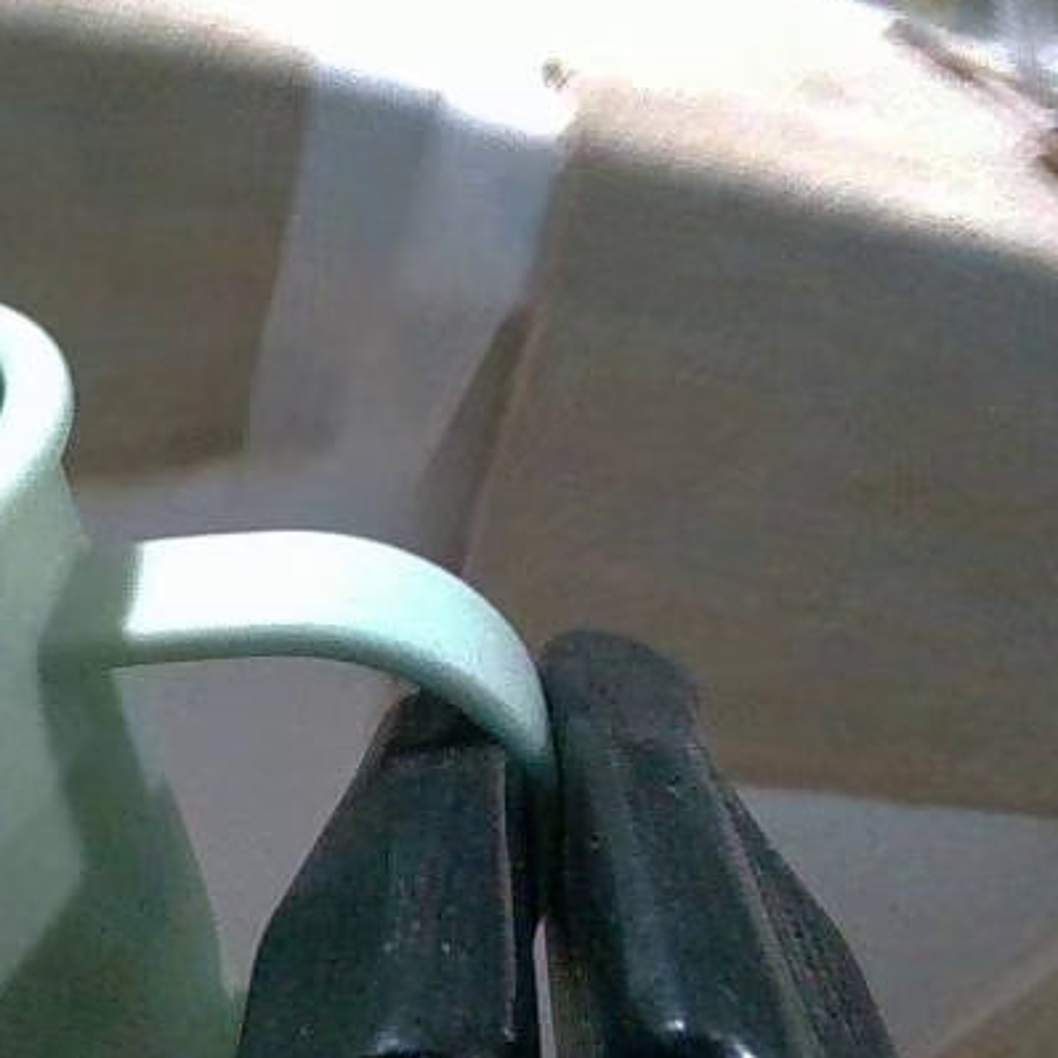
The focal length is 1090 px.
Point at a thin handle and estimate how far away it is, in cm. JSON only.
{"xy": [322, 596], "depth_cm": 7.5}
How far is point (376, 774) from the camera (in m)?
0.076
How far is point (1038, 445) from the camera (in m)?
0.260
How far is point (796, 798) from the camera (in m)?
0.379
